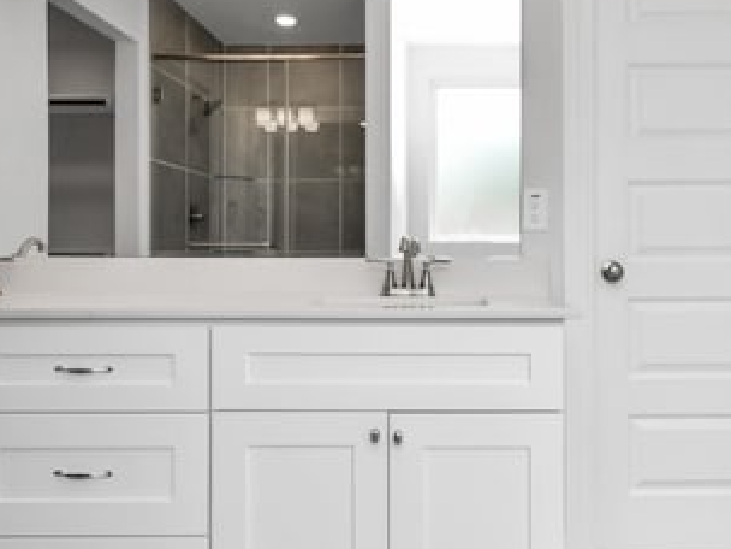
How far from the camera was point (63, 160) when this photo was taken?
2433mm

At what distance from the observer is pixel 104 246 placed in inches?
96.1

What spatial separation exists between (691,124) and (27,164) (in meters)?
1.91

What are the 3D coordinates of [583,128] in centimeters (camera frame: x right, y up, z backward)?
(62, 41, -223)

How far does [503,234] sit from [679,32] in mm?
789

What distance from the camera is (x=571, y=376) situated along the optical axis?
225 centimetres

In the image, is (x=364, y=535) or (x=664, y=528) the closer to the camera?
(x=364, y=535)

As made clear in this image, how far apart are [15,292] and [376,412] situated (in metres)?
1.27

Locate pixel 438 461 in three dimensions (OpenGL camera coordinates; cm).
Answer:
(16, -39, -170)

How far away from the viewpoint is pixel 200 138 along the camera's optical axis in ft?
7.85

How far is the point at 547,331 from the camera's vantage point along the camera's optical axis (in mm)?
1668

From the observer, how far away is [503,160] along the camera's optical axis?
226 centimetres

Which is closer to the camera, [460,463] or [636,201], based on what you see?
[460,463]

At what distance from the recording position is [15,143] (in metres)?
2.45

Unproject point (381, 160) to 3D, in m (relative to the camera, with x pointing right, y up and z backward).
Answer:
(0.05, 0.33, -2.32)

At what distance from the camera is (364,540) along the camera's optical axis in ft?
5.63

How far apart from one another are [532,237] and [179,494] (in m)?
1.13

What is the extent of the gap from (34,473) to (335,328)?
685 mm

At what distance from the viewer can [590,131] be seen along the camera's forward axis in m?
2.23

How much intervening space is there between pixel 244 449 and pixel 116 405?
279mm

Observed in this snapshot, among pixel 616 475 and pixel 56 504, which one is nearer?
pixel 56 504
